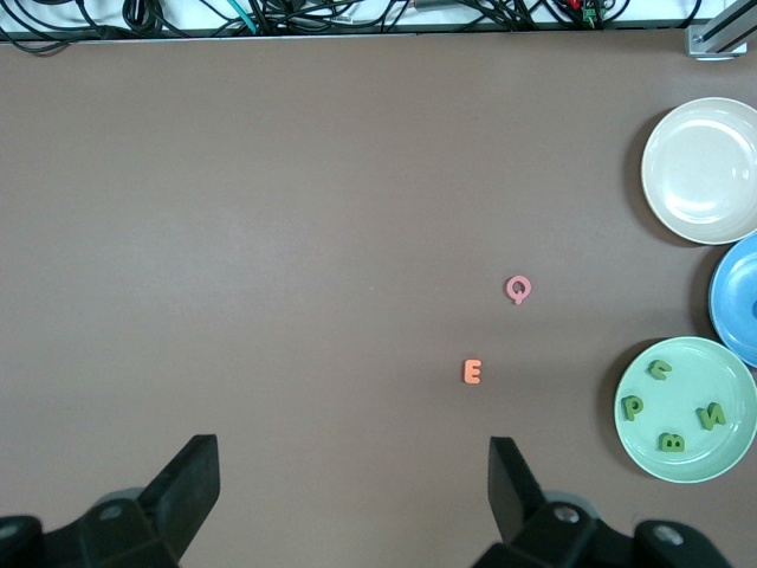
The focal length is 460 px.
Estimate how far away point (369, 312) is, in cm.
63.3
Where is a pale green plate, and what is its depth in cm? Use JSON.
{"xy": [686, 404], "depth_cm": 63.6}
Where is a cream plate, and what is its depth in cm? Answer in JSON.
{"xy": [704, 169], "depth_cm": 63.6}
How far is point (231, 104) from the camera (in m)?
0.63
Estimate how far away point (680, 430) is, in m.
0.64
